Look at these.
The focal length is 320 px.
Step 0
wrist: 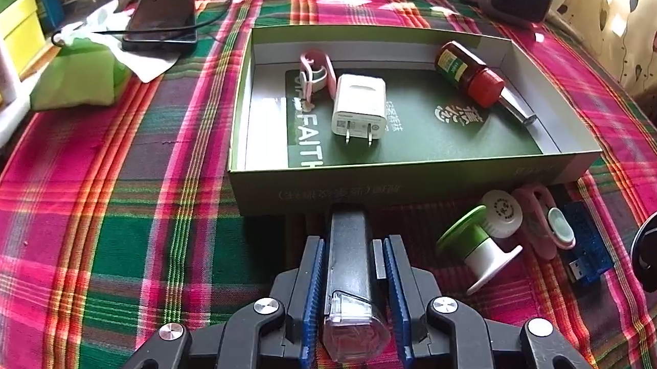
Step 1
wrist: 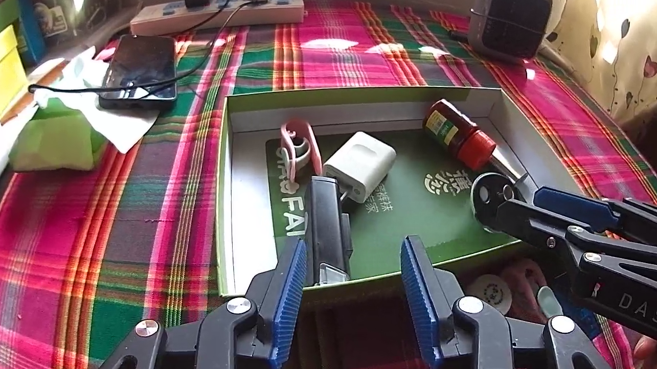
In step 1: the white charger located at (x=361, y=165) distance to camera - 197 mm
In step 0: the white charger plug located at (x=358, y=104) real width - 31 mm
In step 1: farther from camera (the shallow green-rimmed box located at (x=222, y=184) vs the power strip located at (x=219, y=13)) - the power strip
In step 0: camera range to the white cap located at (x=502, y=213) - 153 mm
